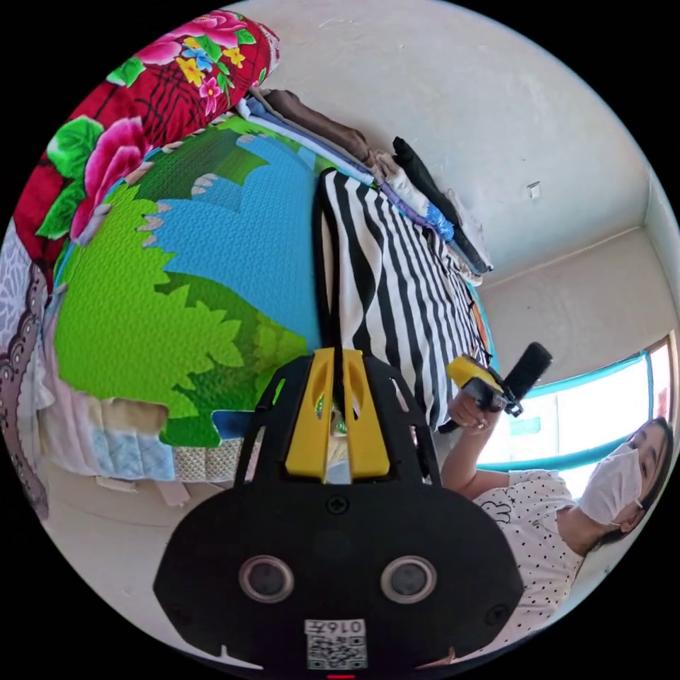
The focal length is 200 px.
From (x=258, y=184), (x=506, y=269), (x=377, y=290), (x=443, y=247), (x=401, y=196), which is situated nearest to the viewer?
(x=258, y=184)

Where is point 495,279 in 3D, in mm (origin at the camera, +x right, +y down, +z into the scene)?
(1995, -859, 2041)

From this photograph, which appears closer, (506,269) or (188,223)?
(188,223)

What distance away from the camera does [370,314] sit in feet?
1.093

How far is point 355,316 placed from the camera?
0.934 feet

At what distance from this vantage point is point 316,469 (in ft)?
0.198

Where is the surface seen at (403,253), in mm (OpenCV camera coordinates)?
(181, -268, 530)

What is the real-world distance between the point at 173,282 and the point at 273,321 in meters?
0.114

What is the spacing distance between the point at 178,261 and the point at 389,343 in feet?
1.085

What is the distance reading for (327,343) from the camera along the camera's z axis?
25.4cm

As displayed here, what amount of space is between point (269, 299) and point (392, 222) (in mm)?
564

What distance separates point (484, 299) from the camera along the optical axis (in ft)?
7.338

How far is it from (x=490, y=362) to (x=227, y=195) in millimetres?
1235

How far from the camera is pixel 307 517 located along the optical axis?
0.042m

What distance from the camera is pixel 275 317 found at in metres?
0.216

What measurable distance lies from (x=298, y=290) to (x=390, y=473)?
232 mm

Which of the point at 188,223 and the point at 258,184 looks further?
the point at 258,184

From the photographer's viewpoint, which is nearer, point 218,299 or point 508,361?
point 218,299

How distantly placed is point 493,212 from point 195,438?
1.949 metres

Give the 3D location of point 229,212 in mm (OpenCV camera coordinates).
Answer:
(-144, -170, 197)

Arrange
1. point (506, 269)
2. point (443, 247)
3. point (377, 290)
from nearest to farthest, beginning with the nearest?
1. point (377, 290)
2. point (443, 247)
3. point (506, 269)

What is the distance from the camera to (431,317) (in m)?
0.515

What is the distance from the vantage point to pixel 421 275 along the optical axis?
564 mm
